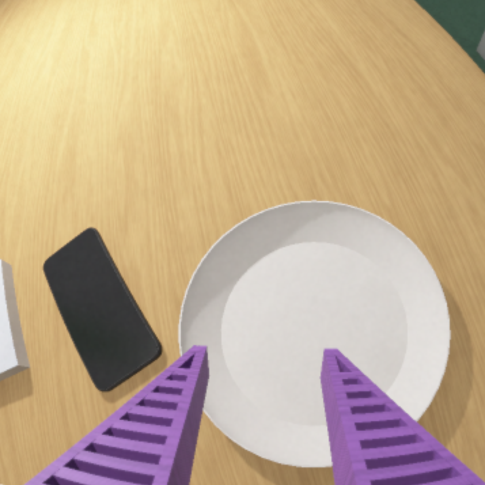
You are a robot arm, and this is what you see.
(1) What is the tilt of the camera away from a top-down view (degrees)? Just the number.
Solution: 24
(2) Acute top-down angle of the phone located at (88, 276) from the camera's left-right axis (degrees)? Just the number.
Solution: 55
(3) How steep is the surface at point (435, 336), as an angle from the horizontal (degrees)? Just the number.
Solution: 38
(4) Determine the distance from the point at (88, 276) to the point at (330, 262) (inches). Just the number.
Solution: 8
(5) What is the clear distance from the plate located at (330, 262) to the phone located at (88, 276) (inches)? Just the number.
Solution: 1
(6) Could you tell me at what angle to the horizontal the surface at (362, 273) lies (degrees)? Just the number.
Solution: 0
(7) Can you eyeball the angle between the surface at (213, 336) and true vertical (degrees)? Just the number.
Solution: 61
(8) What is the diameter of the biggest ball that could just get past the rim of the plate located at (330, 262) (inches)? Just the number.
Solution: 8
